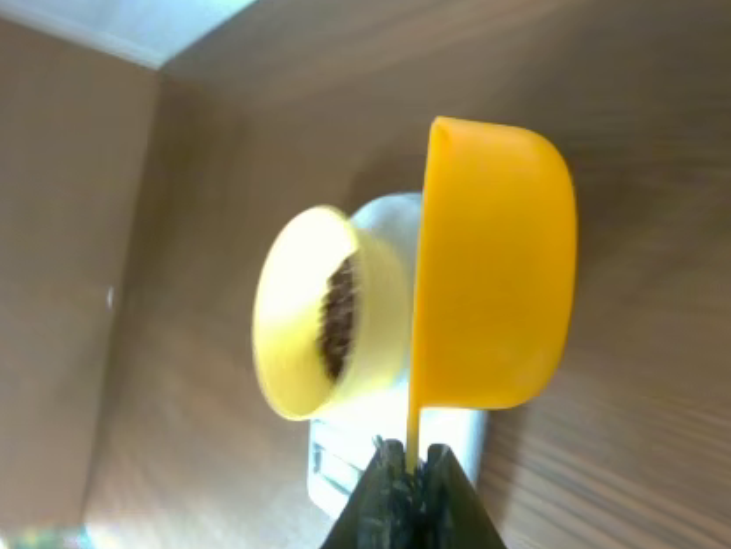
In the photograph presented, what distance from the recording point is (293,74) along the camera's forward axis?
1.954ft

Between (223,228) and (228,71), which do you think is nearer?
(223,228)

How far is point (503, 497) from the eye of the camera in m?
0.30

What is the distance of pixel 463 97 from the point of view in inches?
14.67

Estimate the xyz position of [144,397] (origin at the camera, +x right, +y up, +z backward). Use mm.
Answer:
(-309, -173, -841)

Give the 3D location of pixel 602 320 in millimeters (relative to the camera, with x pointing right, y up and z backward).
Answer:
(114, -22, -265)

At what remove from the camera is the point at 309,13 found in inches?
23.19

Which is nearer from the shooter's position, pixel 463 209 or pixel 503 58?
pixel 463 209

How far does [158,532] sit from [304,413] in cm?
49.8

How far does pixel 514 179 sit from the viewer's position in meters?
0.11

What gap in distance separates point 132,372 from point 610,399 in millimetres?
808

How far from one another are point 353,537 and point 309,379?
30.5 cm

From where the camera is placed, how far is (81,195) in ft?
3.26

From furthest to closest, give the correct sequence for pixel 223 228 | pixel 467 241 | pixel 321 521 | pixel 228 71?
pixel 228 71
pixel 223 228
pixel 321 521
pixel 467 241

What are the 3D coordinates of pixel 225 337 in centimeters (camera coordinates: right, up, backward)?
(-15.0, -6.8, -63.8)

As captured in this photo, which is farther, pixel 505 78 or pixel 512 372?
pixel 505 78

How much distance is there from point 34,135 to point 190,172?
12.53 inches

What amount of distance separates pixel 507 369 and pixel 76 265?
40.38 inches

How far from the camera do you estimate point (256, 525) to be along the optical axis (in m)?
0.52

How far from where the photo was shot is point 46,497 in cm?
99.6

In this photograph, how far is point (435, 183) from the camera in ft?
0.35

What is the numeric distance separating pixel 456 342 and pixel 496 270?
0.01 meters

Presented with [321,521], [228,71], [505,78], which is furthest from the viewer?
[228,71]
